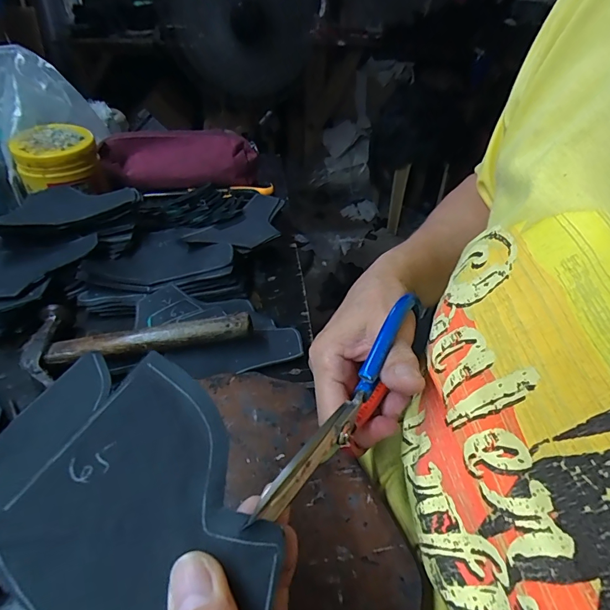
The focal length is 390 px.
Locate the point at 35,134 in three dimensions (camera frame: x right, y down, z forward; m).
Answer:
(-0.349, -0.222, 0.510)

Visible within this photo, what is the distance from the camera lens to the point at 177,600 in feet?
0.376

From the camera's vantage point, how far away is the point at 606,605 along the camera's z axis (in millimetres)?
118

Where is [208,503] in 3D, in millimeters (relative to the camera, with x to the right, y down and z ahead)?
(-35, 72, 142)

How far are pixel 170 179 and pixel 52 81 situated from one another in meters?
0.208

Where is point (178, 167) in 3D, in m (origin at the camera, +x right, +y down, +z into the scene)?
(-0.183, -0.198, 0.570)

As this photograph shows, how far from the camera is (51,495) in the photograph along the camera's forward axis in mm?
135

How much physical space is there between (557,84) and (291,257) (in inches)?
12.57

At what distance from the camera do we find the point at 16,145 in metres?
0.486

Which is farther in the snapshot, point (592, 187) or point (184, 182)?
point (184, 182)

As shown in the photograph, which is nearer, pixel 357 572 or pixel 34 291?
pixel 357 572

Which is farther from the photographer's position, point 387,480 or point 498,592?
point 387,480

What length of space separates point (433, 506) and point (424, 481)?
0.013 metres

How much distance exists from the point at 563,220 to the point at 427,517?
0.529 ft

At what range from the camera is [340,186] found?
1943mm

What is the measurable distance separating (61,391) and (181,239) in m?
0.200

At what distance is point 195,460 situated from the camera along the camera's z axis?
0.153 m

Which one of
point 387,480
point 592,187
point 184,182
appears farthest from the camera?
point 184,182

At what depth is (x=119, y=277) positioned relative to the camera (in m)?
0.396

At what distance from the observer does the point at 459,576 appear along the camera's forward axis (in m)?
0.184

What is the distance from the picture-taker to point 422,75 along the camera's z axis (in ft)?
5.490

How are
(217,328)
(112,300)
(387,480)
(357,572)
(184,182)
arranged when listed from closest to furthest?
(357,572)
(387,480)
(217,328)
(112,300)
(184,182)

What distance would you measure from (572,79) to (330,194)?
6.009 feet
